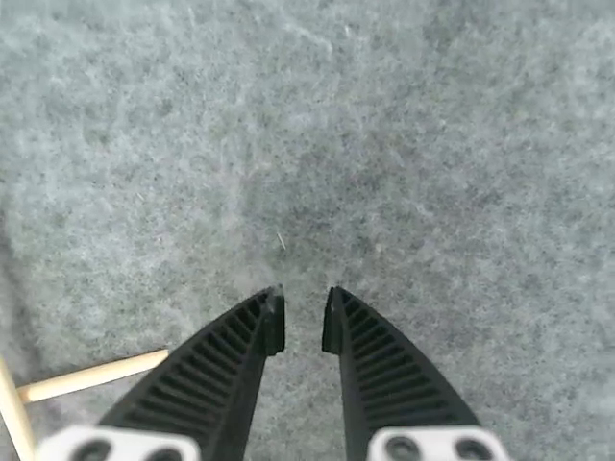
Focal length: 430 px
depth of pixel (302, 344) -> 14.0 cm.
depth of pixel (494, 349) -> 13.8 cm.
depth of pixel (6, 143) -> 14.1 cm.
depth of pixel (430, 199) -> 13.7 cm.
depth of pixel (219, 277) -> 14.0 cm.
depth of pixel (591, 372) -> 13.8 cm.
